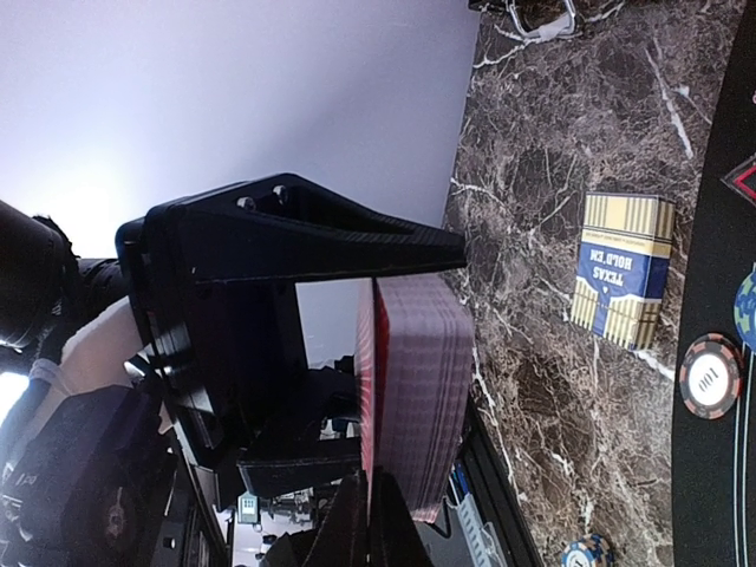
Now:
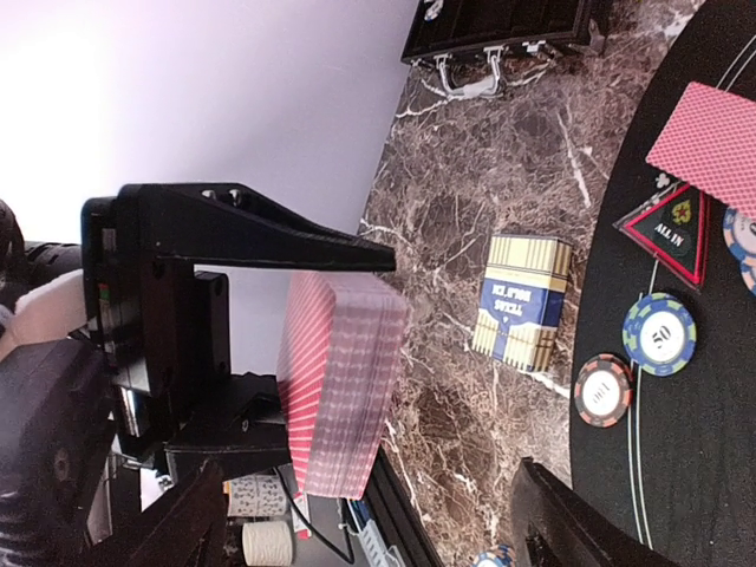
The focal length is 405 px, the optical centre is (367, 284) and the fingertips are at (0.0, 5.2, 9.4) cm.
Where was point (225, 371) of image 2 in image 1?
[300, 368]
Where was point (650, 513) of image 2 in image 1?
[749, 519]
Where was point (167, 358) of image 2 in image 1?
[228, 375]
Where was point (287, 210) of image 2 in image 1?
[344, 200]
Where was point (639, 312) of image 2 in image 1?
[753, 287]
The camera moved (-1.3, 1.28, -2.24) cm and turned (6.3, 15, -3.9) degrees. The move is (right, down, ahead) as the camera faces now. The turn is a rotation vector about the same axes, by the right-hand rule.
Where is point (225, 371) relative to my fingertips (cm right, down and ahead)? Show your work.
Same point in image 1: (300, 368)
Lens distortion: too large to triangulate
Depth by eye ~ 17.8 cm
Right of the camera ~ -6.6 cm
Down from the camera ~ 4.1 cm
Offset = (right, down, depth) - fingertips = (-6.6, 4.1, 17.8) - (0.0, 5.2, 9.4) = (-6.6, -1.1, 8.4) cm
Between the fingers? no
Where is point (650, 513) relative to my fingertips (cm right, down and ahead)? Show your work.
Same point in image 1: (749, 519)
Lens distortion: too large to triangulate
Depth by eye ~ 15.9 cm
Right of the camera ~ 15.5 cm
Down from the camera ~ 12.5 cm
Offset = (right, down, depth) - fingertips = (15.5, 12.5, 15.9) - (0.0, 5.2, 9.4) = (15.5, 7.3, 6.5) cm
Between the fingers? no
